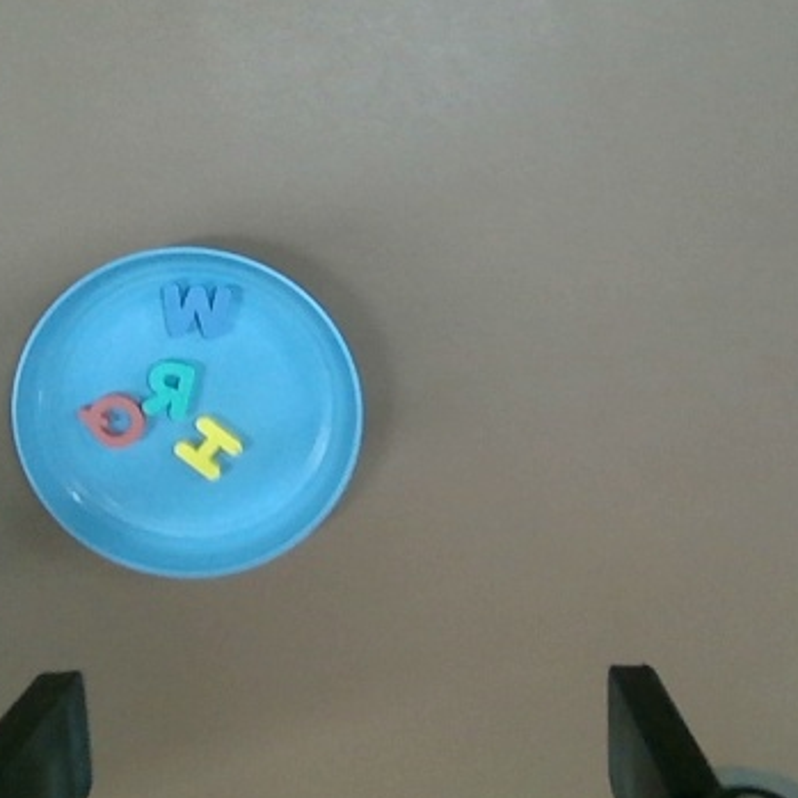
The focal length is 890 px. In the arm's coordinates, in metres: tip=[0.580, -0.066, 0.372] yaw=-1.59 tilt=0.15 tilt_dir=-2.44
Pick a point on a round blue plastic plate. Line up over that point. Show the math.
Round blue plastic plate: at (264, 355)
Spot straight below the gripper: (321, 323)
Gap right in the image: about -0.035 m
Gap up in the image: about -0.022 m
Image right, in the arm's axes = (cos(yaw), sin(yaw)) = (cos(-1.59), sin(-1.59)) = (-0.019, -1.000)
Image up, in the arm's axes = (-sin(yaw), cos(yaw)) = (1.000, -0.019)
Move = gap right * image right + gap up * image up = -0.035 * (-0.019, -1.000) + (-0.022) * (1.000, -0.019) = (-0.021, 0.035) m
Target = tip + move = (0.580, -0.066) + (-0.021, 0.035) = (0.559, -0.031) m
Length of the move = sqrt((-0.021)^2 + 0.035^2) = 0.041 m
Lined up before moving (within 0.02 m)? 0.041 >= 0.02, so no
